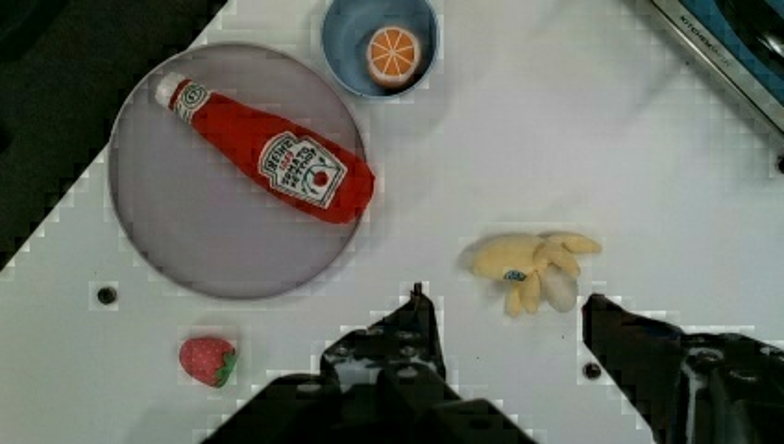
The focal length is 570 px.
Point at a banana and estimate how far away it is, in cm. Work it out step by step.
Location: (531, 267)
Endpoints: (476, 274), (579, 274)
Size in pixels = 579 - 476 = 103 px
True size ≈ 10.2 cm
Depth = focal length * true size / size in pixels = 570 * 10.2 / 103 = 56.4 cm
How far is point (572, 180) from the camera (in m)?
0.581
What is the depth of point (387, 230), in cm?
58.0
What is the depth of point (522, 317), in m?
0.579
